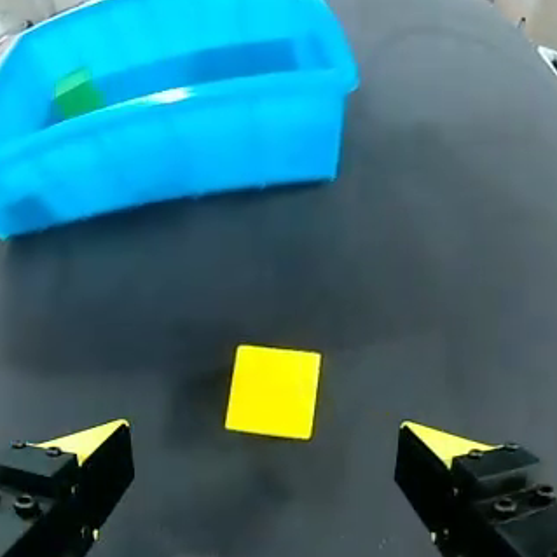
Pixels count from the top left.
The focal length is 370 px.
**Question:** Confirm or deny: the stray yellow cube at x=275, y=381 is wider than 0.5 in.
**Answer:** Yep

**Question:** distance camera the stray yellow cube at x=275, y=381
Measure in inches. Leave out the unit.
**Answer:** 4.9

